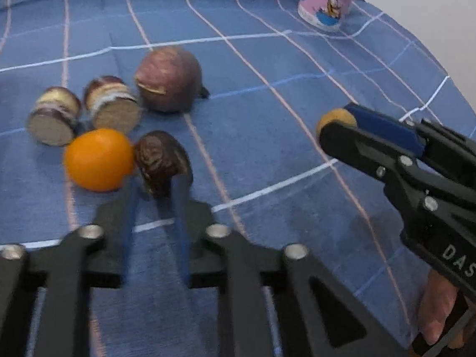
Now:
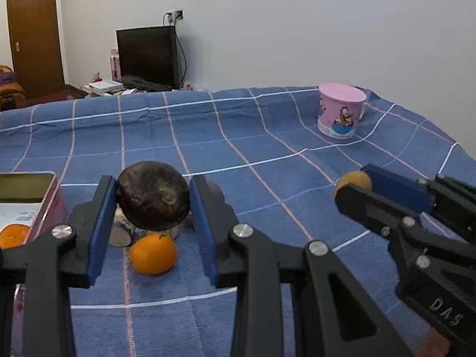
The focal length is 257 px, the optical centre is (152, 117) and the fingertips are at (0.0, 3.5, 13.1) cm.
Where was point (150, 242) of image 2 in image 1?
[97, 139]
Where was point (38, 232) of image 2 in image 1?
out of view
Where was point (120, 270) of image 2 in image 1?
[62, 182]
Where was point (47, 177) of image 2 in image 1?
out of view
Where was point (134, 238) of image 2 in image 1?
[78, 133]
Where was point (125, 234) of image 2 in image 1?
[63, 127]
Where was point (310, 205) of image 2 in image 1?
[305, 95]
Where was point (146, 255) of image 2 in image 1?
[89, 158]
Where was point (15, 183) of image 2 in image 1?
out of view
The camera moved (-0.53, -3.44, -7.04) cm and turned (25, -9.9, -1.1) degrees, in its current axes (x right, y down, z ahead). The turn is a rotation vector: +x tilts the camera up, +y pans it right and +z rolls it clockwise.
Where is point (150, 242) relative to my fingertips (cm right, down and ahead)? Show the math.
In image 1: (97, 139)
Lens distortion: too large to triangulate
Estimated depth: about 19.1 cm
Right of the camera: about -0.1 cm
Down from the camera: about 10.2 cm
Offset = (right, down, depth) - fingertips = (-0.1, 10.2, 19.1) - (0.0, 3.5, 13.1) = (-0.1, 6.7, 6.0) cm
Would the fingertips close on that exact spot? no
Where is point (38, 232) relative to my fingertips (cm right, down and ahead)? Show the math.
In image 1: out of view, so can't triangulate
Estimated depth: about 19.2 cm
Right of the camera: about -10.0 cm
Down from the camera: about 10.0 cm
Offset = (right, down, depth) - fingertips = (-10.0, 10.0, 19.2) - (0.0, 3.5, 13.1) = (-10.0, 6.5, 6.1) cm
Would the fingertips close on that exact spot? no
